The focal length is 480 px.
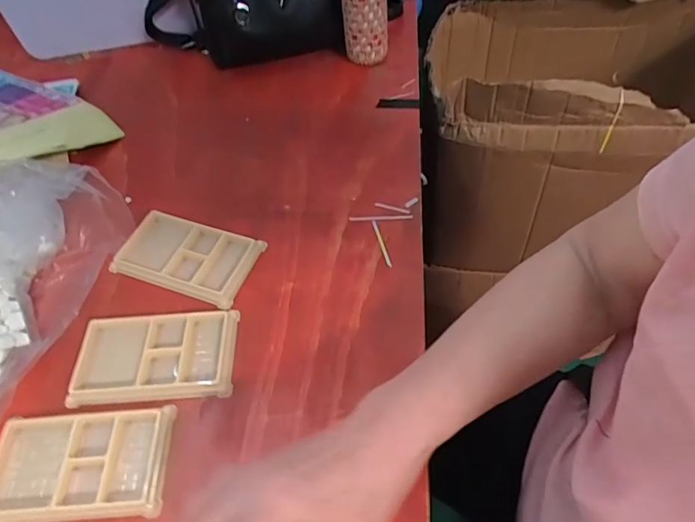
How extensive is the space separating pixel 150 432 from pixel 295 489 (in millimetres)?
190

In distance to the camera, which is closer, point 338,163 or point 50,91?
point 338,163

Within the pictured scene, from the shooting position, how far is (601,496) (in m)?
0.28

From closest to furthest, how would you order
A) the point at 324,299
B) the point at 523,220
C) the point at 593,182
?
the point at 324,299, the point at 593,182, the point at 523,220

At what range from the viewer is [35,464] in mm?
383

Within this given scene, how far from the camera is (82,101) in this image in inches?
24.69

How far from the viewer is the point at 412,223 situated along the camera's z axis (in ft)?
1.62

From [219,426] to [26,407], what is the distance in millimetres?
171

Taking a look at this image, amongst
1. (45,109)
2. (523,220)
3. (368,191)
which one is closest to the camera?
(368,191)

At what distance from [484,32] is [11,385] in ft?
3.12

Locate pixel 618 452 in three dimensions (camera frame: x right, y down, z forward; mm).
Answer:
(155, 110, 277)

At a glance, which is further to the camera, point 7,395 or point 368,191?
point 368,191

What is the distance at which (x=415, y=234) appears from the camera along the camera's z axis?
477mm

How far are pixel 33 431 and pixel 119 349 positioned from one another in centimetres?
8.9

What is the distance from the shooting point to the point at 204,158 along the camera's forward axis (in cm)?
57.8

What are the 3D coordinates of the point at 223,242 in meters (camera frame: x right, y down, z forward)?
(-0.126, -0.018, 0.489)

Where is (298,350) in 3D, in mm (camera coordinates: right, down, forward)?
(-42, 77, 418)

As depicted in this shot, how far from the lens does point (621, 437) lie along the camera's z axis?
0.28 m

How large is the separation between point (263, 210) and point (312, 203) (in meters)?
0.05

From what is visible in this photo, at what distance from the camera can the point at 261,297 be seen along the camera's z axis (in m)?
0.45

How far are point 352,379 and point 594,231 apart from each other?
0.708ft

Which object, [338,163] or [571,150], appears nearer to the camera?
[338,163]

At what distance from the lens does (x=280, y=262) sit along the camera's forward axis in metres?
0.48
